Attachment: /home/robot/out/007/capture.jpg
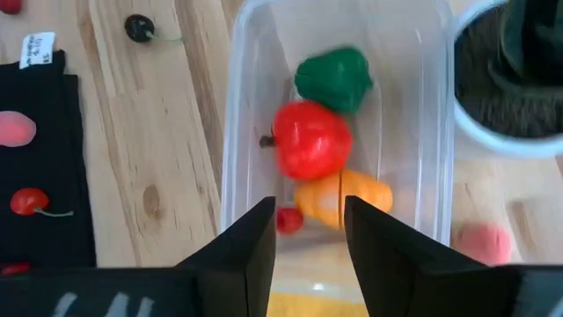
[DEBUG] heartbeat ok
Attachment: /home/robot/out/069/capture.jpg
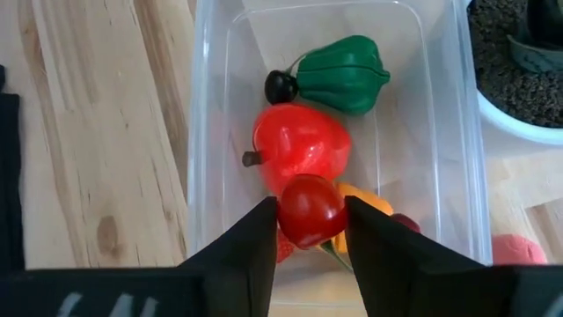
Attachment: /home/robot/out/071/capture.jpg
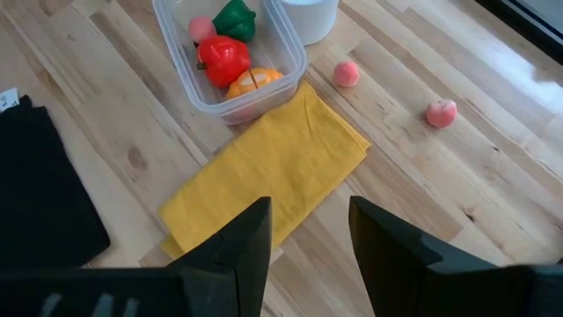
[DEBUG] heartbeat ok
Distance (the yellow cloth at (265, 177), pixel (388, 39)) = 24 cm
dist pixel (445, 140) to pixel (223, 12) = 31 cm
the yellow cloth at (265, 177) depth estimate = 33 cm
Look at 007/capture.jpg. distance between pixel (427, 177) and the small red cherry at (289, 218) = 10 cm
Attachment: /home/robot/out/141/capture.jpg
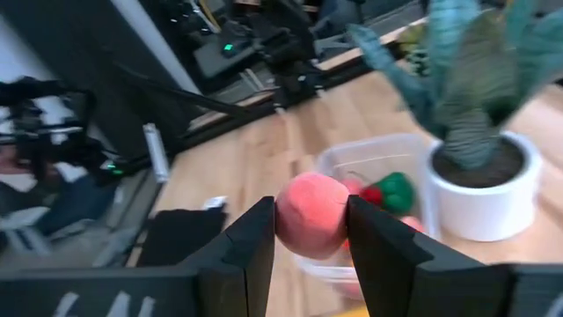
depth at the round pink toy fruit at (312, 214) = 10 cm
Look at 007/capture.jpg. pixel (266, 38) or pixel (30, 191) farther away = pixel (30, 191)
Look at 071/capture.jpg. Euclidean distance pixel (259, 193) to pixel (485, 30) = 36 cm
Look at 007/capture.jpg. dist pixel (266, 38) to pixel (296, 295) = 20 cm
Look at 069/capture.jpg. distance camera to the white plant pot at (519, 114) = 13 cm
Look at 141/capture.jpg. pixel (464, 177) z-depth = 27 cm
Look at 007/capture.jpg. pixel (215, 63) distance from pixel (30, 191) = 21 cm
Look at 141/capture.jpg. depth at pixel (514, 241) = 27 cm
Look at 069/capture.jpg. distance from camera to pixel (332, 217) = 9 cm
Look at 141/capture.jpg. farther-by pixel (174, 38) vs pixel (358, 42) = 291 cm
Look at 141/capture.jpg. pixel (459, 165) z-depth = 28 cm
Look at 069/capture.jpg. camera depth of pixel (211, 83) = 14 cm
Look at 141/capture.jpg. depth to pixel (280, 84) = 70 cm
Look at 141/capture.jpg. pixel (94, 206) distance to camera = 154 cm
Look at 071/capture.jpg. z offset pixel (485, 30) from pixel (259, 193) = 5 cm
